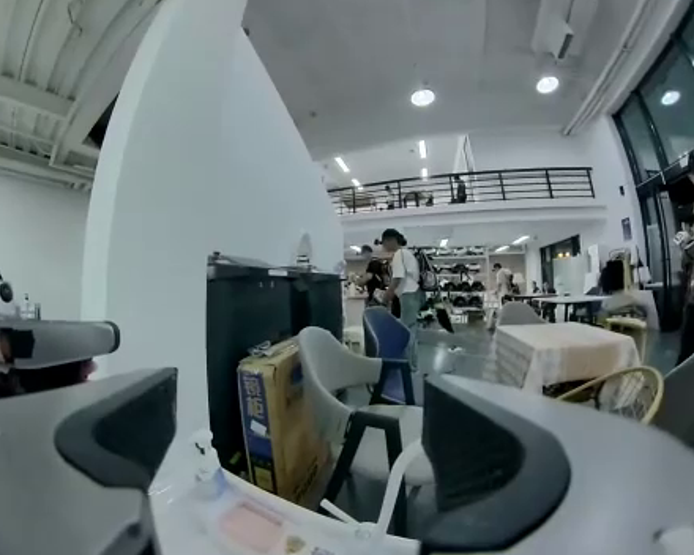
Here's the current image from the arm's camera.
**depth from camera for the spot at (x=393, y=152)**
5.880 m

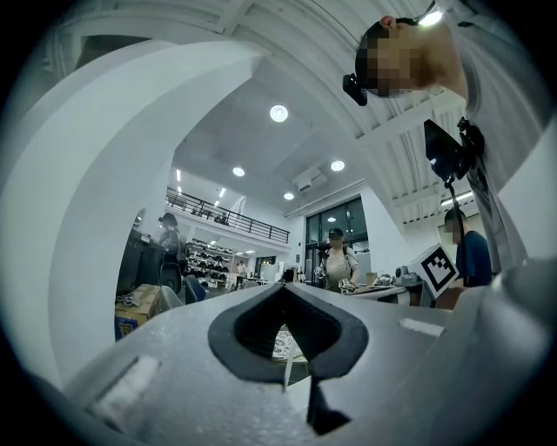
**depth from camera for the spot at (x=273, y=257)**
7.120 m

